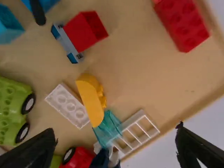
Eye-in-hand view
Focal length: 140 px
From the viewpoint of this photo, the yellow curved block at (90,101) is 0.162 metres away.
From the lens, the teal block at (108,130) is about 0.187 metres away.
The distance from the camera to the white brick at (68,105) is 0.184 metres.
